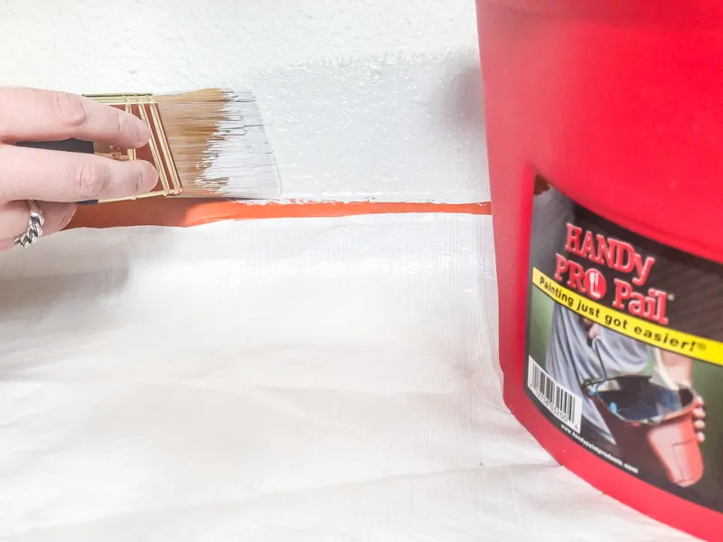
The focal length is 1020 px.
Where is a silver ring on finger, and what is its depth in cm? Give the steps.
Position in the image: (32, 225)
Edge pixels: (25, 246), (36, 202)
Apparent size = sqrt((36 - 25)^2 + (246 - 202)^2) = 45 px
Physical size ≈ 2.1 cm
Depth = focal length * physical size / apparent size = 1020 * 2.1 / 45 = 47.6 cm
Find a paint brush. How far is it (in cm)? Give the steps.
Position in the image: (195, 144)
Edge pixels: (18, 143), (273, 157)
Apparent size = sqrt((273 - 18)^2 + (157 - 143)^2) = 255 px
Physical size ≈ 14.4 cm
Depth = focal length * physical size / apparent size = 1020 * 14.4 / 255 = 57.6 cm
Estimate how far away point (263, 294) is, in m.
0.60
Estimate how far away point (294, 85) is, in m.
0.56
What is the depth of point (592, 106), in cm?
37.8
